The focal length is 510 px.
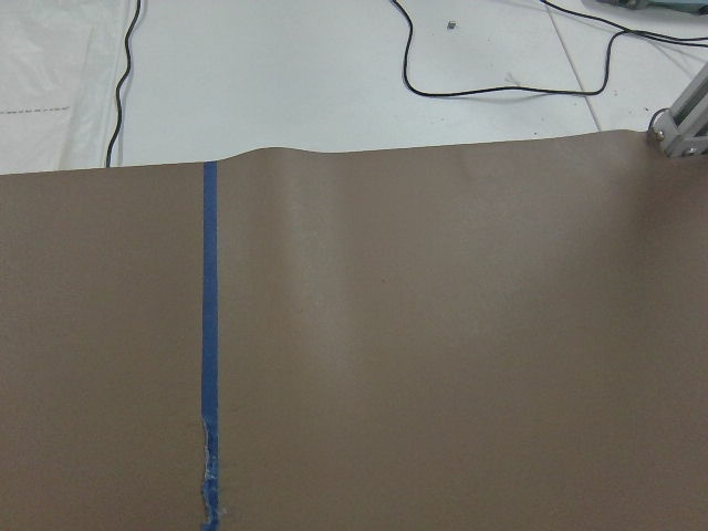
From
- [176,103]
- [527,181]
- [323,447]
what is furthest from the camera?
[176,103]

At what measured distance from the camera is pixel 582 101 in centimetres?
60.1

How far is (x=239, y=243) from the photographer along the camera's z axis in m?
0.375

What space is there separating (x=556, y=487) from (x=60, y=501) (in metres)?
0.293

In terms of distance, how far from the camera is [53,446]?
30.9 cm

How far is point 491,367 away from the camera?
343 mm

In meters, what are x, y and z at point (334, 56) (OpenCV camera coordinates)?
(-0.024, -0.253, 0.615)

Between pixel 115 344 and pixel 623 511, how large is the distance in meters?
0.334

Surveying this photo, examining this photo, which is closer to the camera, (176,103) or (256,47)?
(176,103)

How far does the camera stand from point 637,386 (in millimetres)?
341

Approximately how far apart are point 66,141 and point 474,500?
0.512 meters

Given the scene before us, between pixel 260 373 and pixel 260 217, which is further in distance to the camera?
pixel 260 217

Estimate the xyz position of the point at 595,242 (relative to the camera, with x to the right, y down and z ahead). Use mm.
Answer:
(183, -20, 390)

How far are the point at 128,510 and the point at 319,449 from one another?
0.114 m

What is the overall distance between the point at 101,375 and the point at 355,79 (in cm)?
42.9

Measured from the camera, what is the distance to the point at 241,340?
0.343 m

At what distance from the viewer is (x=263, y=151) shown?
1.337ft

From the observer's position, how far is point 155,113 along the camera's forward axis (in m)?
0.563

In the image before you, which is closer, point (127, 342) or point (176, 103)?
point (127, 342)

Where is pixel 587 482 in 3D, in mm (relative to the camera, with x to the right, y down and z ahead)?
(142, 131, 313)

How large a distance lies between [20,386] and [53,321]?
0.045 metres

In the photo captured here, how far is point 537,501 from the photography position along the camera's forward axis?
30.7cm

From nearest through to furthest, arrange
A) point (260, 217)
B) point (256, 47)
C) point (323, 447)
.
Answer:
point (323, 447), point (260, 217), point (256, 47)
